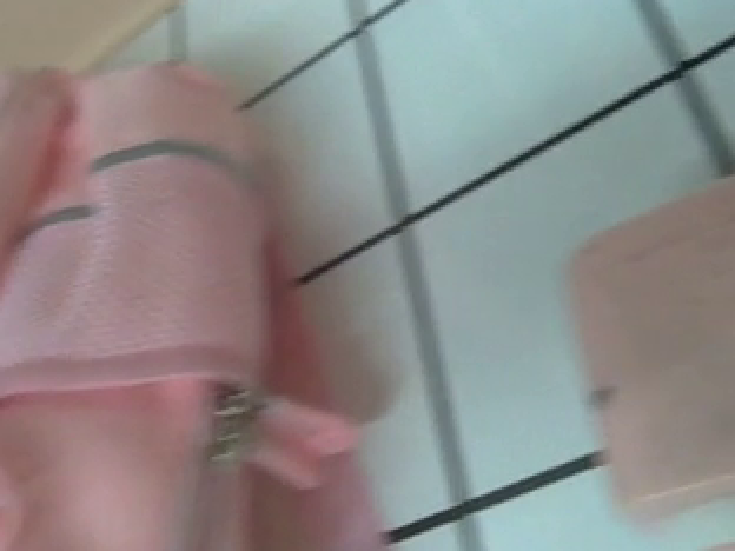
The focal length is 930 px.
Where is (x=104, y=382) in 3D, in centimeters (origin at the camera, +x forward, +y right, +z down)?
(24.0, -6.8, 2.8)

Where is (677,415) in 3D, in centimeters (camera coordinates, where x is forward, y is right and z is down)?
(17.6, 5.8, 2.6)

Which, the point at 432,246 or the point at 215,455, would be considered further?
the point at 432,246

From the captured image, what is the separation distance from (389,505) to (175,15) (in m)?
0.292

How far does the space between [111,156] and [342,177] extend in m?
0.084

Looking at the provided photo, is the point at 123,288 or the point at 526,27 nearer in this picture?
the point at 123,288

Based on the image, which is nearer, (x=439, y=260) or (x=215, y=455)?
(x=215, y=455)

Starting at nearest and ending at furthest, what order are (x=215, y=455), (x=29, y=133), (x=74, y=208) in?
(x=215, y=455) → (x=74, y=208) → (x=29, y=133)

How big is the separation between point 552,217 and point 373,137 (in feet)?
0.287

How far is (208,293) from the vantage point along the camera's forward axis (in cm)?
26.8

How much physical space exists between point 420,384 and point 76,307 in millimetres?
103

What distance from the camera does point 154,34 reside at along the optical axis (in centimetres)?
46.9

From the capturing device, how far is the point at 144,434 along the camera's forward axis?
0.246m

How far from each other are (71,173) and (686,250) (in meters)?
0.212

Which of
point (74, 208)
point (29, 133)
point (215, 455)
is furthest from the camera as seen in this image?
point (29, 133)

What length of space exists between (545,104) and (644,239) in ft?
0.364

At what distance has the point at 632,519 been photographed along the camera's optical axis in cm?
17.4

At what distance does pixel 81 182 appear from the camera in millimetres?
305

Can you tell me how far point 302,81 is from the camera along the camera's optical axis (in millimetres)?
379

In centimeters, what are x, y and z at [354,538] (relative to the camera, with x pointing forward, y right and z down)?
(27.4, -0.4, 7.7)

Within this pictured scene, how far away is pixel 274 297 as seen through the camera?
12.70 inches

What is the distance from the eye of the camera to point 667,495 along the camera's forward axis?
0.171 meters

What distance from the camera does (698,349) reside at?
180 millimetres
